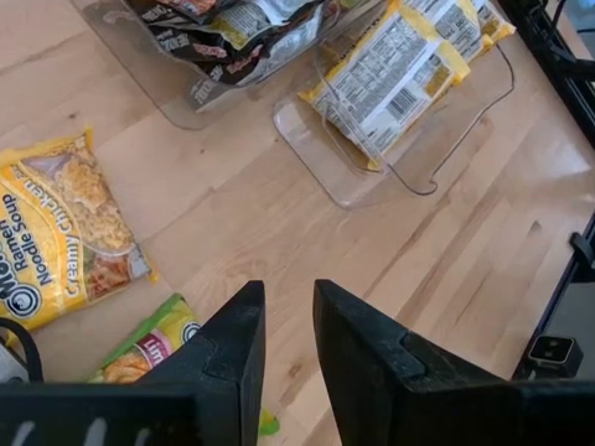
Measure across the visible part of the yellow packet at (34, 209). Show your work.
True size: about 12.9 cm
Opposite edges: (8, 150), (79, 309)
Size in pixels = sqrt((79 - 8)^2 + (309 - 150)^2) = 174 px
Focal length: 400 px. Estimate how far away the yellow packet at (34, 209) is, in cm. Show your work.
Depth = focal length * true size / size in pixels = 400 * 12.9 / 174 = 29.7 cm
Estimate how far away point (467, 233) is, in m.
0.52
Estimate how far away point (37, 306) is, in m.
0.28
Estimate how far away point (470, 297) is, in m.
0.50
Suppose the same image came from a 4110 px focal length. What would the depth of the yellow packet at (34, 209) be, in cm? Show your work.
Depth = focal length * true size / size in pixels = 4110 * 12.9 / 174 = 304.7 cm
